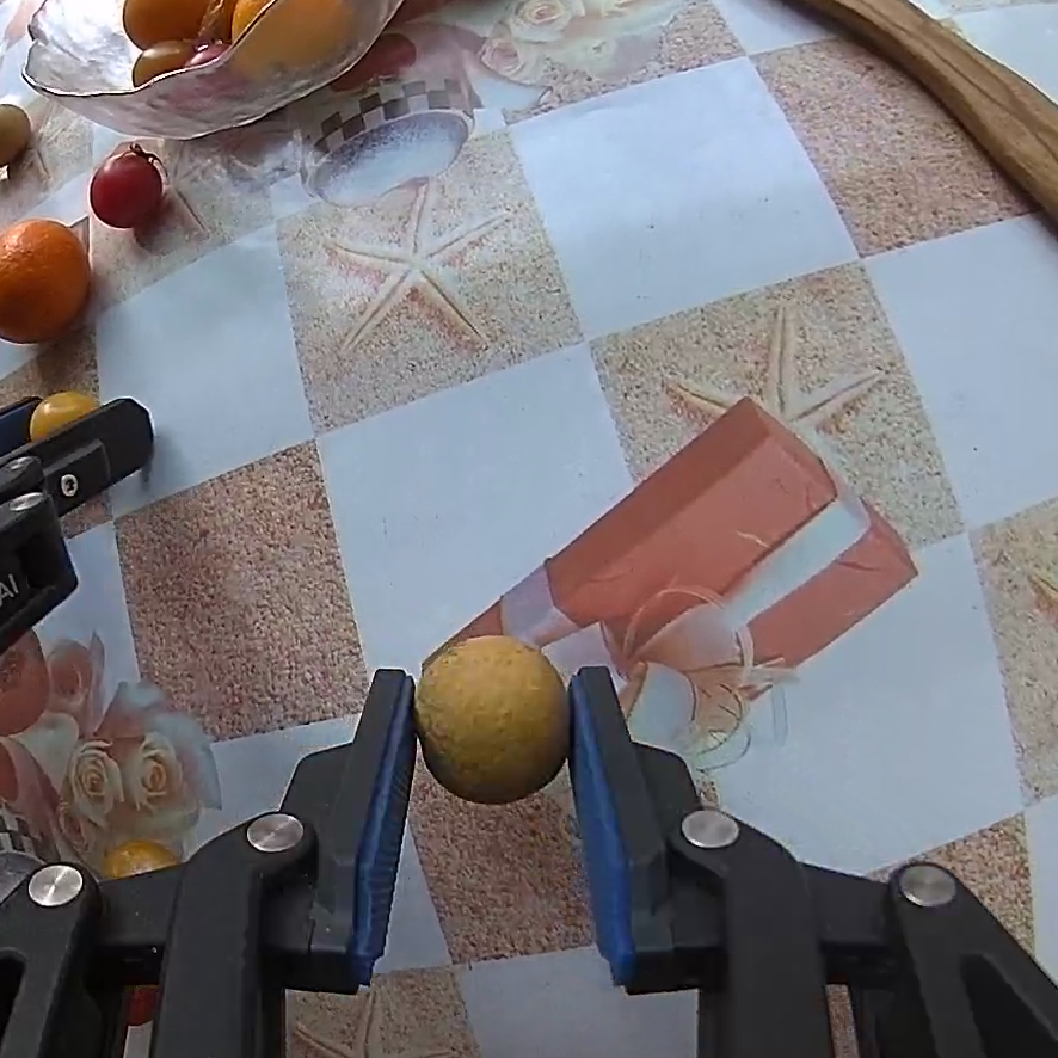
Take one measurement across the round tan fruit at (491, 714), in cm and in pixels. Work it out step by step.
Actual size ≈ 2.6 cm
Edges: (485, 636), (499, 805)
Size in the image = √((499 − 485)² + (805 − 636)²) = 170 px
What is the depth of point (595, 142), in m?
0.16
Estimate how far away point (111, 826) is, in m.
0.17
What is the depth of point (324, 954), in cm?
6.1
